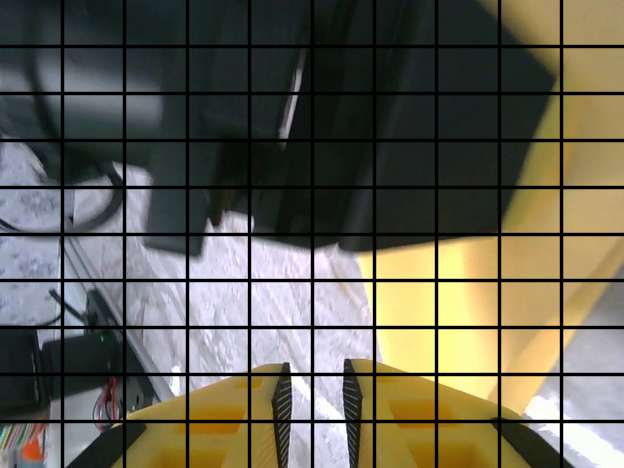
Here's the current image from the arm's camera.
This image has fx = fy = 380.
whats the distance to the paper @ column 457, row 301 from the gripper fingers Approx. 7.0 cm
